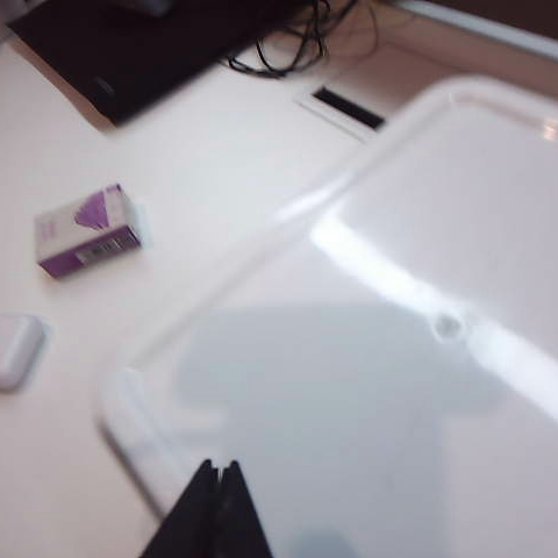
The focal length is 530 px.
(1) Does this frame include the case? Answer in JSON.
Solution: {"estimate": true}
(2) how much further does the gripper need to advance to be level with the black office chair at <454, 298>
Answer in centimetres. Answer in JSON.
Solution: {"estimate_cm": null}
(3) At which pixel can you see any box, and how far away, in centimetres? Answer in JSON.
Solution: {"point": [86, 229], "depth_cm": 41.0}
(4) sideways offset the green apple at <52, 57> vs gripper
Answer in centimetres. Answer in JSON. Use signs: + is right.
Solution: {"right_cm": null}
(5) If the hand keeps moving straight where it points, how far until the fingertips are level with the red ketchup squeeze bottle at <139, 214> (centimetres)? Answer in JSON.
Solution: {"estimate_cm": null}
